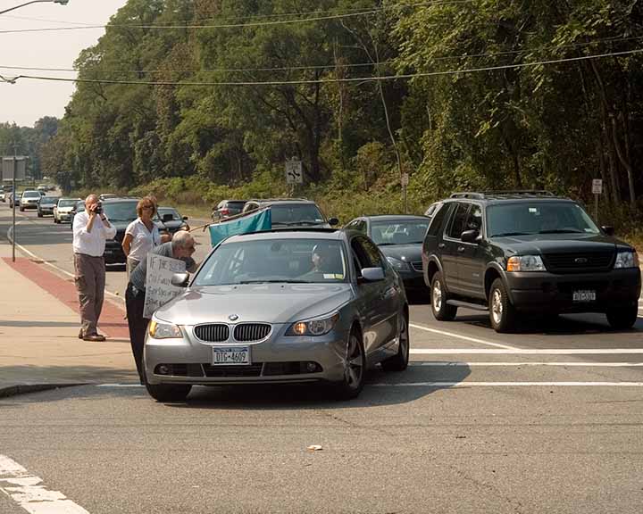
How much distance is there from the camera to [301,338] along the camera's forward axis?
36.8 ft

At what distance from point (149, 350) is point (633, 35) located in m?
30.5

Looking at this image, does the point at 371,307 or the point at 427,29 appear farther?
the point at 427,29

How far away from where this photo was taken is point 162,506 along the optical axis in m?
7.43

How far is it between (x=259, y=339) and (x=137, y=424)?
127 centimetres

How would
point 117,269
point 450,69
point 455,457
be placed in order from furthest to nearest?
point 450,69 → point 117,269 → point 455,457

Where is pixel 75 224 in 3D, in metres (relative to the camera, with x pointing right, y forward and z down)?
(-3.19, 17.45, -0.42)

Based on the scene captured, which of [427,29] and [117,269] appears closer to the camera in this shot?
[117,269]

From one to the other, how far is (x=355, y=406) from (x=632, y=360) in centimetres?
438

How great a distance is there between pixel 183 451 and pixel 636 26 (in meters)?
32.7

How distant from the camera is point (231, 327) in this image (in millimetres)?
11195

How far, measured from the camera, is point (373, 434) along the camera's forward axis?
32.4 feet

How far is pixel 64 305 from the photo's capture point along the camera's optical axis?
2303 centimetres

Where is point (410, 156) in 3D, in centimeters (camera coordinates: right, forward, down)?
(509, 7706, -576)

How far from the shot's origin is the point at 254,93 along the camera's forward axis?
79.1 meters

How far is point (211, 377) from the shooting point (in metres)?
11.3

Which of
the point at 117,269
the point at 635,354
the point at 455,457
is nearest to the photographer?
the point at 455,457

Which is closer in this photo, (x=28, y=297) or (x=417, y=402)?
(x=417, y=402)

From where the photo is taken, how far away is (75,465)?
28.6 ft

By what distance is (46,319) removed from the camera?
20375 mm

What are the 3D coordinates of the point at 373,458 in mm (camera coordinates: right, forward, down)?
(344, 8867, 1327)

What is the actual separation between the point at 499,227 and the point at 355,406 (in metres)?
7.97

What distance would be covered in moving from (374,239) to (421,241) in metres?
0.90
